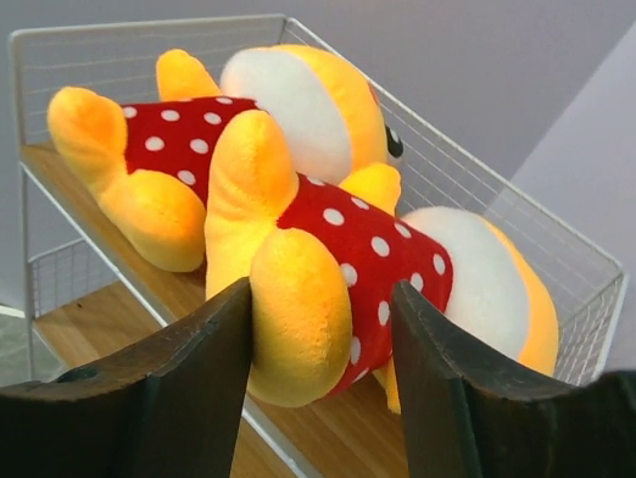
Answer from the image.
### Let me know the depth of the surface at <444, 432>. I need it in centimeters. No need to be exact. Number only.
7

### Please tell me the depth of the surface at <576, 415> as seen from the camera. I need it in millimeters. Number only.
38

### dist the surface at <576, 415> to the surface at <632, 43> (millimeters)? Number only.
411

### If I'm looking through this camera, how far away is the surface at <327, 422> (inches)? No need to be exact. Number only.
9

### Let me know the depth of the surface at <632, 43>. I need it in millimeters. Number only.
346

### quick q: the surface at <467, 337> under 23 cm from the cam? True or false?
true

